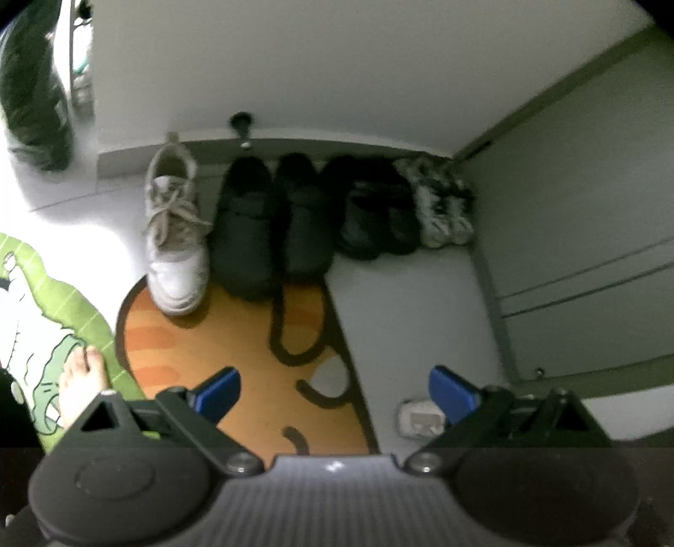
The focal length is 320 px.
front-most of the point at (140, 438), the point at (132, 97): the point at (140, 438)
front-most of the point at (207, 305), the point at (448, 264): the point at (207, 305)
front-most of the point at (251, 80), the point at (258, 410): the point at (251, 80)
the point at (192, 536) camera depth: 3.7 centimeters
